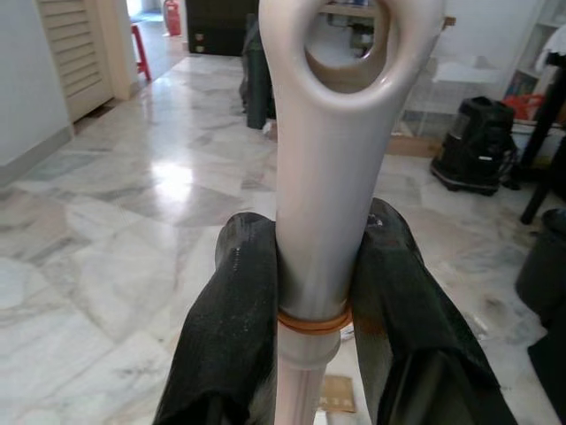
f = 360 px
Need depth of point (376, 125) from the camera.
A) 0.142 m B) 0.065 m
B) 0.065 m
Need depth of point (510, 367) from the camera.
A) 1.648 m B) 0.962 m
B) 0.962 m
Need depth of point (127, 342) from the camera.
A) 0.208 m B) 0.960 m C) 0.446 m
B) 0.960 m
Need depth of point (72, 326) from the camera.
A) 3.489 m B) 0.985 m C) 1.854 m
B) 0.985 m
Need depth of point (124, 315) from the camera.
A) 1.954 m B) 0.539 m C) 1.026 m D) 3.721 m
C) 1.026 m
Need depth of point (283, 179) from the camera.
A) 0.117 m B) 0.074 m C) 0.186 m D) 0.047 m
B) 0.074 m
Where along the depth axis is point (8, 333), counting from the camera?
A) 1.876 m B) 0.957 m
B) 0.957 m
